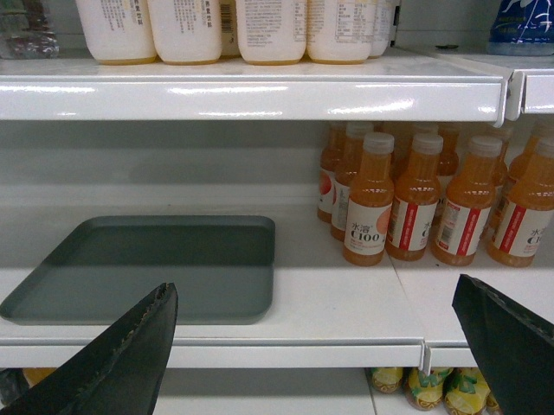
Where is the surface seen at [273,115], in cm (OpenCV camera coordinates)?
(-0.8, -7.6, 27.1)

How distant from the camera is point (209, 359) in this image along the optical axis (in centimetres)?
40.4

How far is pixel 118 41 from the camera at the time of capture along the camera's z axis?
316 mm

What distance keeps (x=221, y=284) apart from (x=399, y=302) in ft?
0.806

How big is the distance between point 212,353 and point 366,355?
0.181m

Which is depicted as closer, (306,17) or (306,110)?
(306,110)

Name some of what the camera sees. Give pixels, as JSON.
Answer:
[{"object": "tray", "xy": [156, 264]}]

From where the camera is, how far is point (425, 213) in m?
0.505

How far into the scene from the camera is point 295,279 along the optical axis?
0.505m

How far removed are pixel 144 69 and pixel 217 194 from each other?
0.393 m

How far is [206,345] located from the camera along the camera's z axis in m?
0.408

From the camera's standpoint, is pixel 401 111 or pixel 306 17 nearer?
pixel 401 111

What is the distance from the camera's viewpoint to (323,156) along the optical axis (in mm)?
597

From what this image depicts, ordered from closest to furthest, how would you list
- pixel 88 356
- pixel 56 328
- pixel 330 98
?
1. pixel 88 356
2. pixel 330 98
3. pixel 56 328

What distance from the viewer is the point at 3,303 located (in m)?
0.456

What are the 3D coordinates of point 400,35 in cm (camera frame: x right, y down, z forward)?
(19.3, -29.5, 57.0)

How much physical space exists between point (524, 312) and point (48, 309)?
524mm

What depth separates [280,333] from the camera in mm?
417
